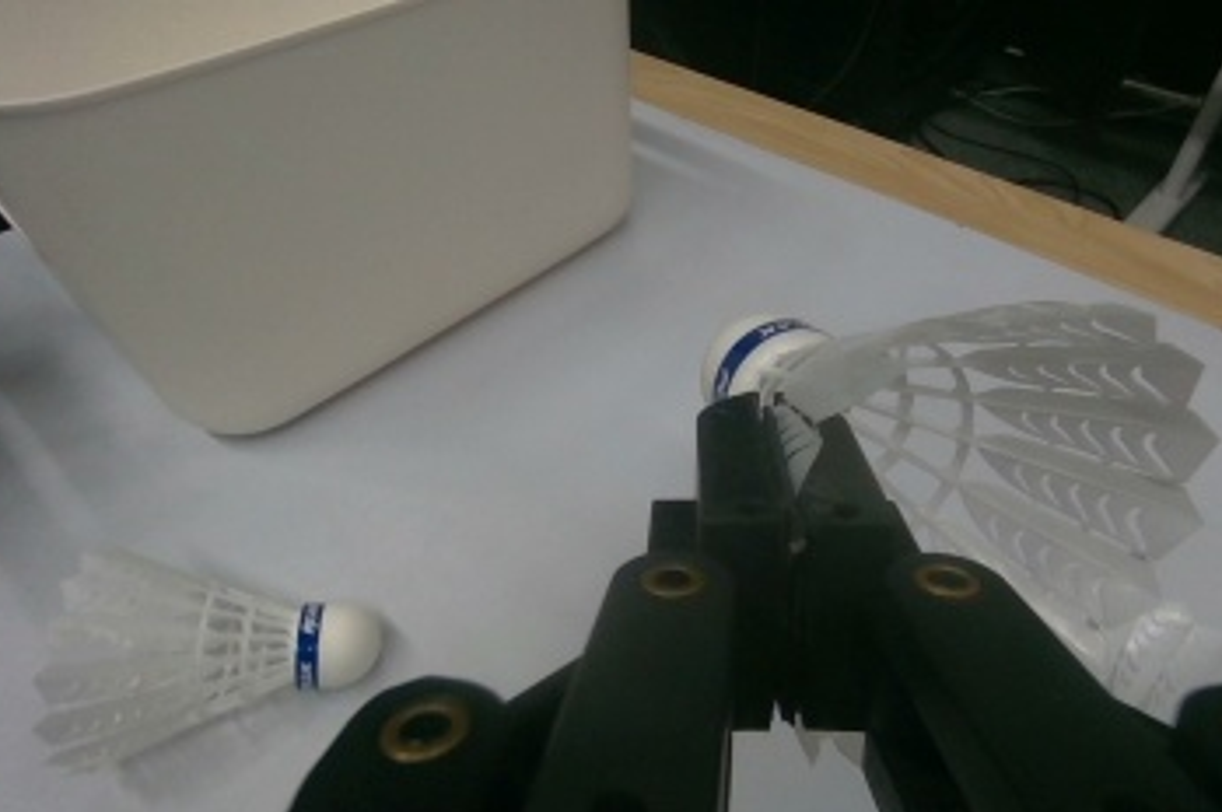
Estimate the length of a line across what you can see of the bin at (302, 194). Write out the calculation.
Physical size ≈ 24.2 cm
Edge pixels: (8, 218), (621, 218)
Apparent size = 621 − 8 = 613 px
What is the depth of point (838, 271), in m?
0.391
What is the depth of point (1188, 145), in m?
1.466
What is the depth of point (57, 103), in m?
0.200
